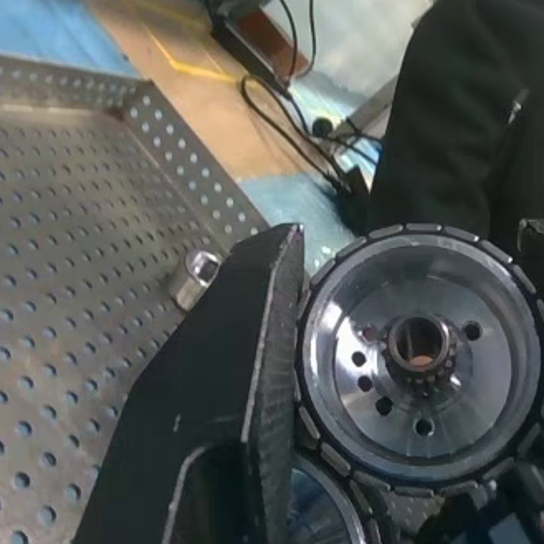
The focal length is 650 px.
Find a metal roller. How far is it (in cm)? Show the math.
Pixel: (427, 362)
Opposite edges: (426, 227), (426, 486)
Size in pixels = 486 − 227 = 259 px
True size ≈ 3.6 cm
Depth = focal length × true size / size in pixels = 650 × 3.6 / 259 = 9.0 cm
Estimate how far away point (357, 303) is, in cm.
10.0
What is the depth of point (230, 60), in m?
0.97
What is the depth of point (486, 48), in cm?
56.1
